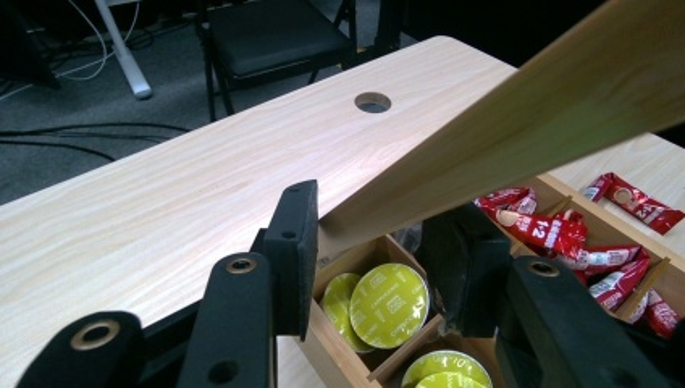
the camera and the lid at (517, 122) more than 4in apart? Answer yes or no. no
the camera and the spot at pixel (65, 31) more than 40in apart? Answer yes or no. yes
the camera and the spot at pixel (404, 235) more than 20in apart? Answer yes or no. no
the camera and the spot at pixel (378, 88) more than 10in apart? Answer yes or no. yes
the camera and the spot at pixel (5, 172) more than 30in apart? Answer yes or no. yes
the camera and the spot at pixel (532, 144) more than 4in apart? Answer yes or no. no
